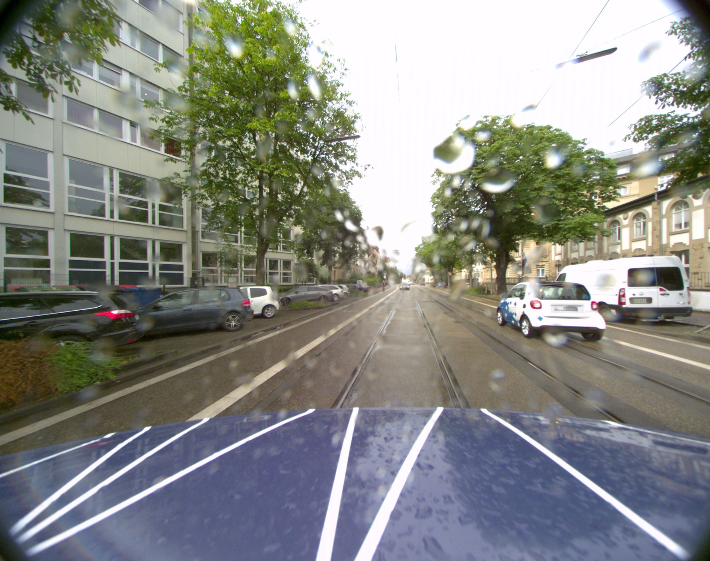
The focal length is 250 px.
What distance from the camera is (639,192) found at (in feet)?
113

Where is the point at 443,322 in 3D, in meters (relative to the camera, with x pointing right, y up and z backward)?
(3.51, -1.56, -10.01)

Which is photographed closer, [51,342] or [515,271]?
[51,342]

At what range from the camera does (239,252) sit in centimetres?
2045

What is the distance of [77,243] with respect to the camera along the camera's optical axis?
1563 cm

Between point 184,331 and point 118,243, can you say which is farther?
point 118,243

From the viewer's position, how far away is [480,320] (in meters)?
10.4

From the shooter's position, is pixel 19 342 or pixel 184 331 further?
pixel 184 331

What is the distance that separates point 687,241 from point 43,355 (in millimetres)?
30738

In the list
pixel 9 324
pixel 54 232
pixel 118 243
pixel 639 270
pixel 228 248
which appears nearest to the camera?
pixel 9 324

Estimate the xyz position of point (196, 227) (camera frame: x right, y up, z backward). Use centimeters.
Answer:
(-1300, 452, -2029)

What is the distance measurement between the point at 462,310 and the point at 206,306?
12.6 meters

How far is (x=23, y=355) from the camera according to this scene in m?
3.71

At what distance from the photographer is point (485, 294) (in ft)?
94.6

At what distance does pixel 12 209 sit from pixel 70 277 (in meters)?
3.42

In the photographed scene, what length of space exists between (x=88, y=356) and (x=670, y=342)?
13816mm

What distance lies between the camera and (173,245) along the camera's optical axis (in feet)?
58.6

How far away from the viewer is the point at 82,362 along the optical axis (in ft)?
13.5

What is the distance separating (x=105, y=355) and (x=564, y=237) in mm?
22371

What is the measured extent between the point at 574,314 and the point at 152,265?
773 inches

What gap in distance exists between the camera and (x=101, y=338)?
4890mm

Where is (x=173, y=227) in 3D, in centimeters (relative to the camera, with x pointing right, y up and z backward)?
(-1179, 360, -1608)

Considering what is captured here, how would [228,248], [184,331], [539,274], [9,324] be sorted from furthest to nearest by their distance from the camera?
[539,274], [228,248], [184,331], [9,324]
